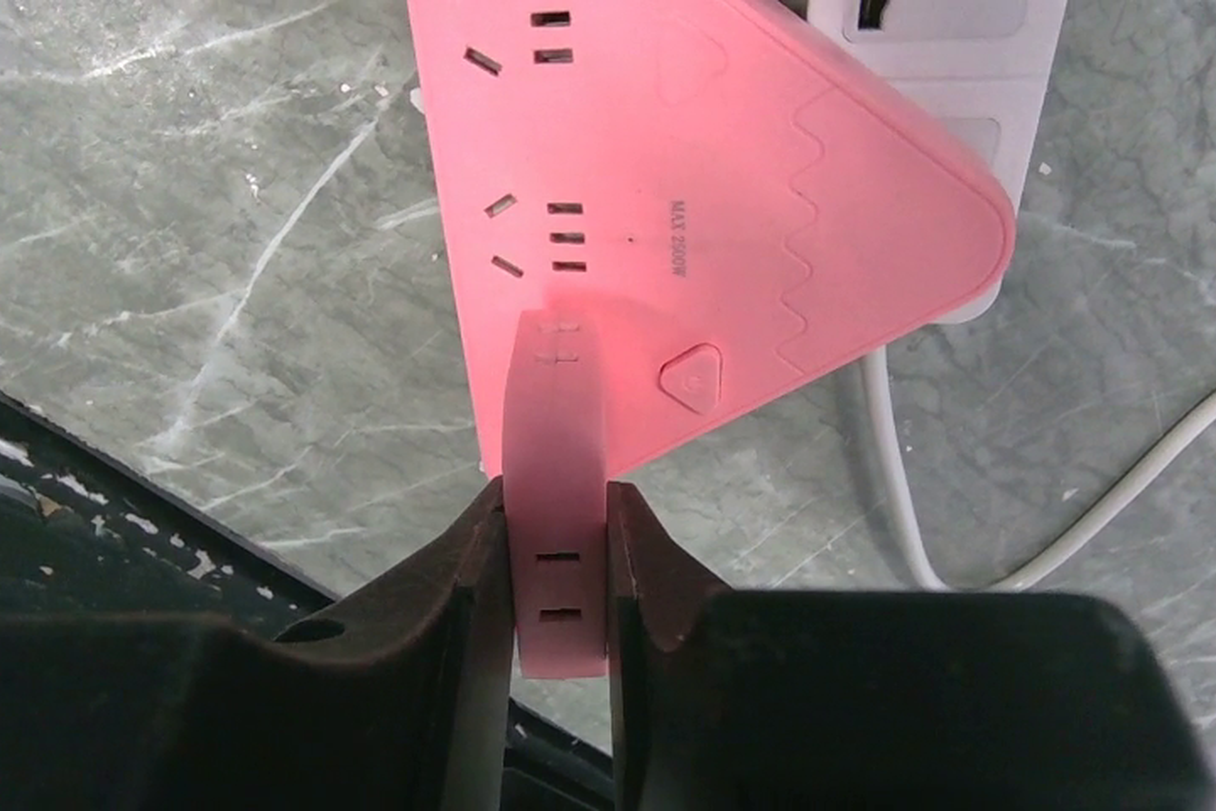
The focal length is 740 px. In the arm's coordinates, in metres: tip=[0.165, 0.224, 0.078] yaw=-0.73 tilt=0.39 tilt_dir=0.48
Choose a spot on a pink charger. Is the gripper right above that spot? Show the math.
Pink charger: pixel (718, 215)
Going straight down, the gripper lands at: (567, 494)
Error right in the picture ~ 0.031 m
Error up in the picture ~ 0.052 m
Picture right, in the arm's axes = (cos(yaw), sin(yaw)) = (cos(-0.73), sin(-0.73)) = (0.745, -0.667)
Picture up, in the arm's axes = (-sin(yaw), cos(yaw)) = (0.667, 0.745)
Move = error right * picture right + error up * picture up = 0.031 * (0.745, -0.667) + 0.052 * (0.667, 0.745) = (0.058, 0.018) m
Target = tip + move = (0.165, 0.224) + (0.058, 0.018) = (0.223, 0.242) m
Length of the move = sqrt(0.058**2 + 0.018**2) = 0.061 m
Lined up (within 0.02 m)? 0.061 >= 0.02, so no
